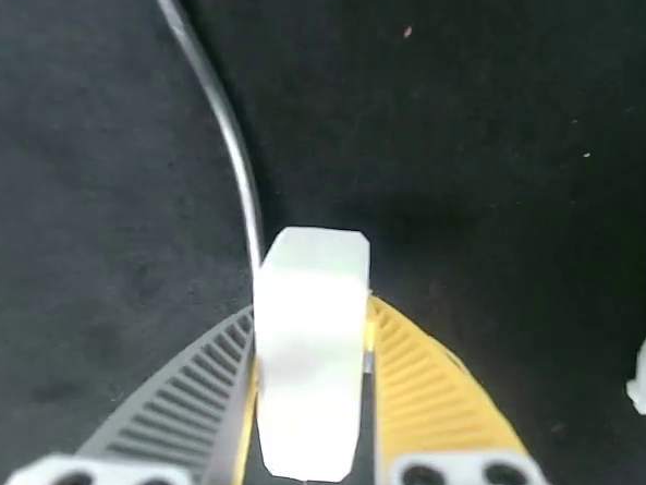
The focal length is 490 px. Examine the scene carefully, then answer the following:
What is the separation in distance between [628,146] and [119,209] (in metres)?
0.128

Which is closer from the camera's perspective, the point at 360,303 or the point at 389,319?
the point at 360,303

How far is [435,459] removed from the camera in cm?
7.8

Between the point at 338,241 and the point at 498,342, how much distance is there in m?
0.064

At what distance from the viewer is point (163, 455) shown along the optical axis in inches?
3.13

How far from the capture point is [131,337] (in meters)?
0.144

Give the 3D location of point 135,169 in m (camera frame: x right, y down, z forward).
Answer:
(-0.048, -0.019, 0.126)

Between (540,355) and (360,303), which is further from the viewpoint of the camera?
(540,355)

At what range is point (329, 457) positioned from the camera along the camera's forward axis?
0.109 m

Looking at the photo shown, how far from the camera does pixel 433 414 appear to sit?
0.091m

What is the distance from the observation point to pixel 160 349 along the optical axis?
0.478ft

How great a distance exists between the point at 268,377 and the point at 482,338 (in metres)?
0.068

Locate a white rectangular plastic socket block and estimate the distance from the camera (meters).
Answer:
(308, 359), 0.102 meters

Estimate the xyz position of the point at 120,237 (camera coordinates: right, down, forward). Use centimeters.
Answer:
(-5.5, -0.1, 13.3)

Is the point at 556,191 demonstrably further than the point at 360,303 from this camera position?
Yes

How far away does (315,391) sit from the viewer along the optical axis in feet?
0.341

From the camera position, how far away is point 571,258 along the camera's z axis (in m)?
0.132

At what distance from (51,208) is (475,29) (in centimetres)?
11.5
